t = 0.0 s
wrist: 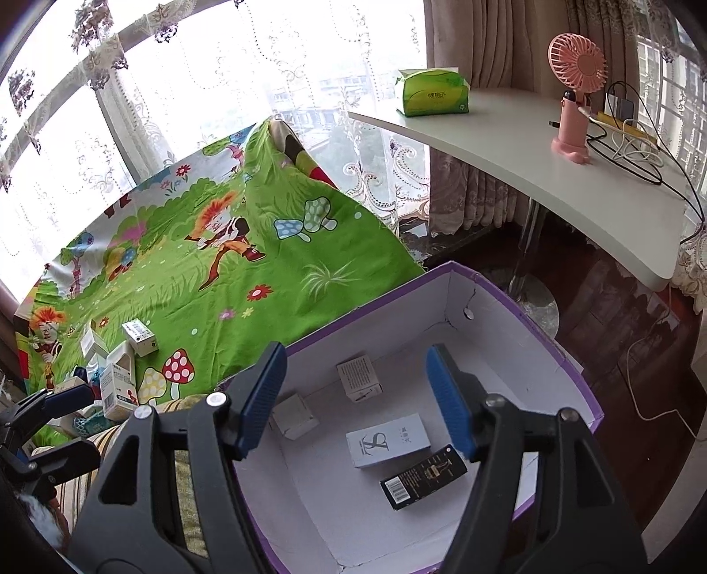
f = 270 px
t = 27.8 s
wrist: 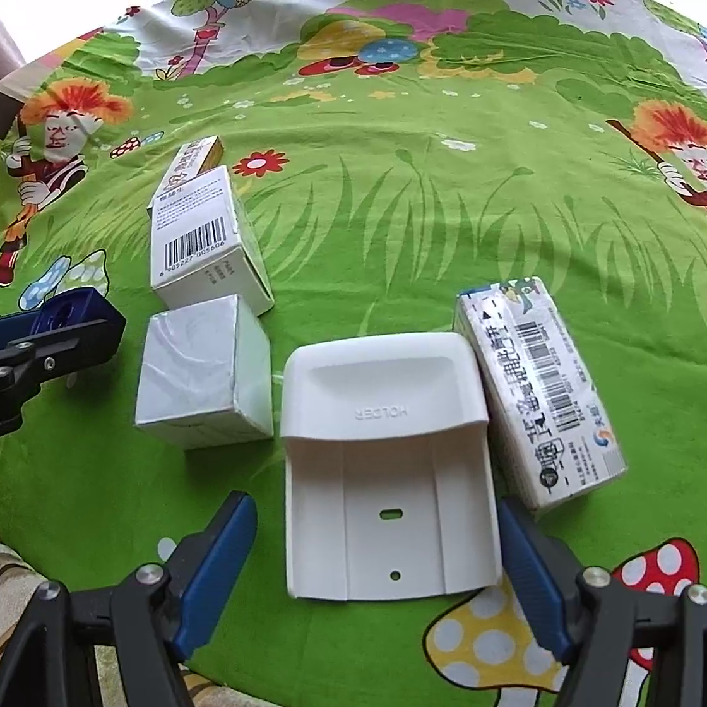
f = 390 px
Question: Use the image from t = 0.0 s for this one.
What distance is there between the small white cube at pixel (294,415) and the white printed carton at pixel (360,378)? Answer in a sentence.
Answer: The Euclidean distance from the small white cube at pixel (294,415) to the white printed carton at pixel (360,378) measures 9.1 cm.

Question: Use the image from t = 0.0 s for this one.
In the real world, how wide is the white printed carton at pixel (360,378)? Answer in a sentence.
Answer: The white printed carton at pixel (360,378) measures 4.0 cm across.

